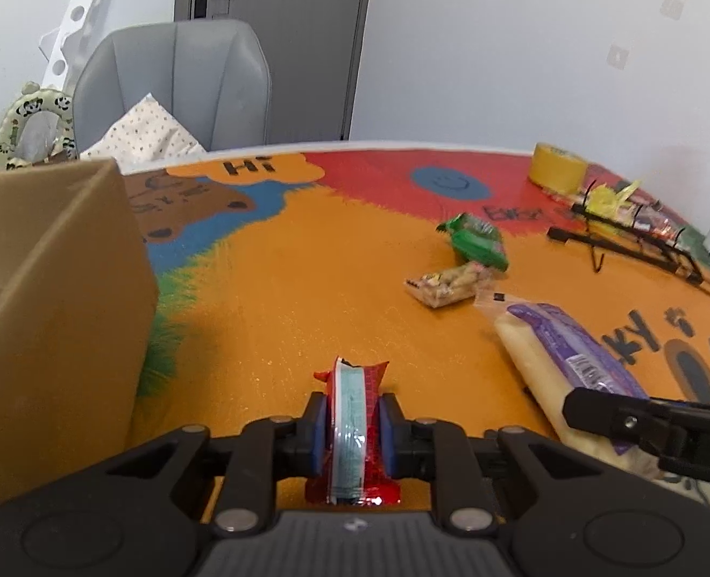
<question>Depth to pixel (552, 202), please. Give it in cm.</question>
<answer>Approximately 45.3 cm</answer>
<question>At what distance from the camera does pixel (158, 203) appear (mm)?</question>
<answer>Approximately 326 mm</answer>
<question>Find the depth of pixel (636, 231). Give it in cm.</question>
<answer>Approximately 40.6 cm</answer>
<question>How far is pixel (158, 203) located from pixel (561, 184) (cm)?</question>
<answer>Approximately 47.9 cm</answer>
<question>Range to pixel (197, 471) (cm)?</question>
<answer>Approximately 8.0 cm</answer>
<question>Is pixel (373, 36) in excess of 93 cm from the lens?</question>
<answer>Yes</answer>
